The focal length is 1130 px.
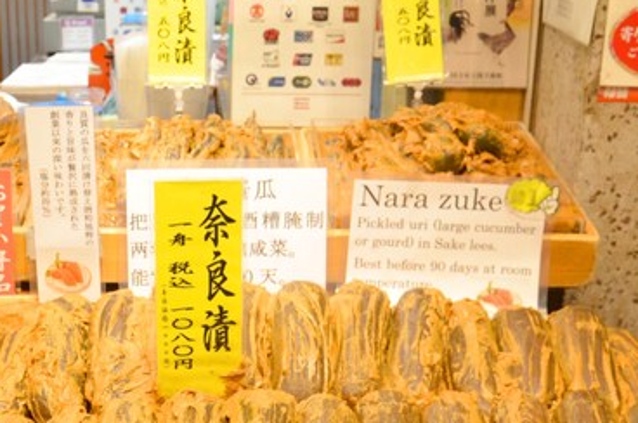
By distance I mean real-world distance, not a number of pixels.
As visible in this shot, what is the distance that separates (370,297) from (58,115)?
73cm

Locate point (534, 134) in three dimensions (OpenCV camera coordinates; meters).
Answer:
(0.62, -0.22, 3.42)

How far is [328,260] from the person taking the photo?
2.40 meters

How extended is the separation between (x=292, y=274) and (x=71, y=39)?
5.04 meters

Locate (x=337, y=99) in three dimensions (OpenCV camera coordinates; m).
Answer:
(0.05, -0.32, 3.35)

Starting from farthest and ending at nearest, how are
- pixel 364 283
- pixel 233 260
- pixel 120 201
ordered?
pixel 120 201
pixel 364 283
pixel 233 260

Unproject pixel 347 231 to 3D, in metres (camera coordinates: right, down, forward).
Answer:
(0.06, 0.04, 2.40)

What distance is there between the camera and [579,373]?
1.92 m

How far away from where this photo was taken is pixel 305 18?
3.30m

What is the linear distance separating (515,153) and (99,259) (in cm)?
109

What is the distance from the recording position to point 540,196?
7.39 ft

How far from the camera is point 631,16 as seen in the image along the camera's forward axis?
2.87 m

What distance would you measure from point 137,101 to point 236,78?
3.91 feet

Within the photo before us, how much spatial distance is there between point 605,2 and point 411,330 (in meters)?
1.27

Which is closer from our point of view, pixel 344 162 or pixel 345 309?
pixel 345 309

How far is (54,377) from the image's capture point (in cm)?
186

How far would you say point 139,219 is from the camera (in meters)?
2.24

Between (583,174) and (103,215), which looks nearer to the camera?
(103,215)

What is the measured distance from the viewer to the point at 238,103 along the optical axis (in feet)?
10.9

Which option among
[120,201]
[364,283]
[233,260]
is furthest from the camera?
[120,201]

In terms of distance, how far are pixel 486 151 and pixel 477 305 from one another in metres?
0.77

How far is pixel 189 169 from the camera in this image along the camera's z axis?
2294 millimetres
